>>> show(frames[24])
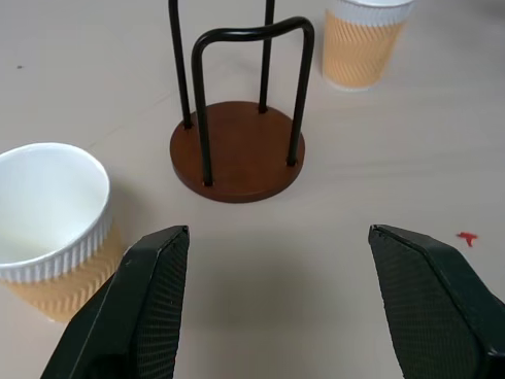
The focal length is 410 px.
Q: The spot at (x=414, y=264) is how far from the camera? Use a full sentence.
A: The range from the camera to the spot at (x=414, y=264) is 8.0 centimetres.
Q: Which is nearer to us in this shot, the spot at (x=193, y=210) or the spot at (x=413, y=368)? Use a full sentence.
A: Of the spot at (x=193, y=210) and the spot at (x=413, y=368), the camera is closer to the spot at (x=413, y=368).
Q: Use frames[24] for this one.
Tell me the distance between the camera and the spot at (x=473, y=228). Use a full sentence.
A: The estimated depth of the spot at (x=473, y=228) from the camera is 27.9 centimetres.
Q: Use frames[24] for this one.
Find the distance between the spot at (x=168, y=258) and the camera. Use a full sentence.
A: Seen from the camera, the spot at (x=168, y=258) lies at a depth of 8.0 centimetres.
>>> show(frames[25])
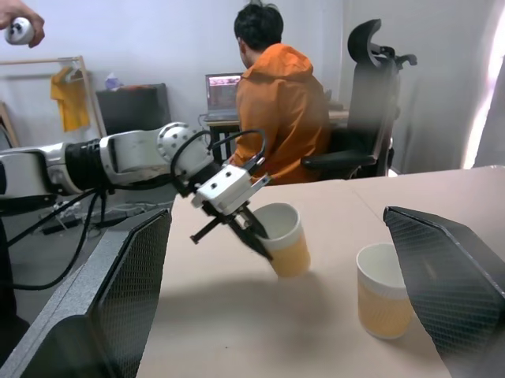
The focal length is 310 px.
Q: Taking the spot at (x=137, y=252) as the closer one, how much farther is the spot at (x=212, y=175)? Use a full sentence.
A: With the spot at (x=137, y=252) set to zero depth, the spot at (x=212, y=175) sits at 29.6 centimetres.
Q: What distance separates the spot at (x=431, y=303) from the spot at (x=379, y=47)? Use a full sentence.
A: The distance from the spot at (x=431, y=303) to the spot at (x=379, y=47) is 115.4 centimetres.
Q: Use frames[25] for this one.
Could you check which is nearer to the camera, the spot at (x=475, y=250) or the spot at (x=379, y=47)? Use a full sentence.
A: Of the spot at (x=475, y=250) and the spot at (x=379, y=47), nearest the camera position is the spot at (x=475, y=250).
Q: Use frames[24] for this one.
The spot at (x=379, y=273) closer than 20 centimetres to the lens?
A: yes
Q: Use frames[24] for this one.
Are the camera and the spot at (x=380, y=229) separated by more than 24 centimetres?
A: no
